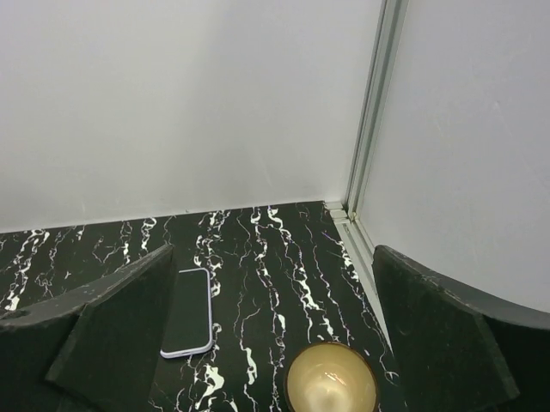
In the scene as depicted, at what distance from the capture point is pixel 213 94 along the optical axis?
57.1cm

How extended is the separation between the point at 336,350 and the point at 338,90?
0.43m

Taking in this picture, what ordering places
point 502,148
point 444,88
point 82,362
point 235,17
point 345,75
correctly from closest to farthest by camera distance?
point 82,362, point 502,148, point 444,88, point 235,17, point 345,75

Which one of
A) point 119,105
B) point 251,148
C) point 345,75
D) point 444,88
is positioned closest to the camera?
point 444,88

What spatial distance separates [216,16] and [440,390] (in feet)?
1.79

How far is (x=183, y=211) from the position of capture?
717 mm

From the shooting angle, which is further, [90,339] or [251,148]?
[251,148]

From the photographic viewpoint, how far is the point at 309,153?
68.1 centimetres

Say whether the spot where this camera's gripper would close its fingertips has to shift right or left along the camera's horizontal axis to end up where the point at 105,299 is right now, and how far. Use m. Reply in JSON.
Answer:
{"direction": "left", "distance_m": 0.044}

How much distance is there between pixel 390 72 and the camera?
554 millimetres

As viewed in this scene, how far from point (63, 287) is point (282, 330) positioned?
38.1 centimetres

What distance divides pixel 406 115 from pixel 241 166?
31.7cm

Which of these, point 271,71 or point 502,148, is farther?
point 271,71

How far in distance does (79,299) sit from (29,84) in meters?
0.57

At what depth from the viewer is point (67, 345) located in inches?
2.84

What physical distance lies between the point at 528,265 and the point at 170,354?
0.45m

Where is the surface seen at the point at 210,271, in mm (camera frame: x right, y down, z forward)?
(-120, 110, 599)

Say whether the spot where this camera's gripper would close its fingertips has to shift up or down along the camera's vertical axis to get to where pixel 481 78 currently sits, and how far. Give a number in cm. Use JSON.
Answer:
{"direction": "up", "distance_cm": 16.6}

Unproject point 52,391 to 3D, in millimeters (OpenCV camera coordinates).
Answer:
(-46, 38, 68)

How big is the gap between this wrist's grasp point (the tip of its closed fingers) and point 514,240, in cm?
32.0

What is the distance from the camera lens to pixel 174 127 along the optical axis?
59.5 cm

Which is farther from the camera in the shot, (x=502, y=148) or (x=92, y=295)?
(x=502, y=148)

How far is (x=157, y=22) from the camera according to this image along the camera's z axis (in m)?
0.49

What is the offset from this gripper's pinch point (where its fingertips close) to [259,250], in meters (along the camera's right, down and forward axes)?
(-0.035, 0.058, 0.490)

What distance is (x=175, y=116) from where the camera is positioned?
583mm

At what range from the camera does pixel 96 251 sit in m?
0.63

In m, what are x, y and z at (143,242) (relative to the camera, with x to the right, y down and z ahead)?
(-0.260, 0.064, 0.650)
